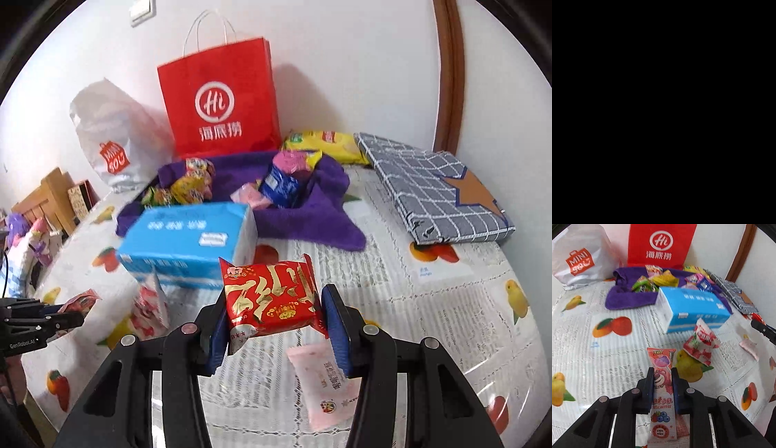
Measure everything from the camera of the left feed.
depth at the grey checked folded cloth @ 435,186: 310 mm
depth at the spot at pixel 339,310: 86 mm
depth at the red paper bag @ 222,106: 348 mm
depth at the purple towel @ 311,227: 250 mm
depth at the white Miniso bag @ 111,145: 348 mm
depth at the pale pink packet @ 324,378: 134 mm
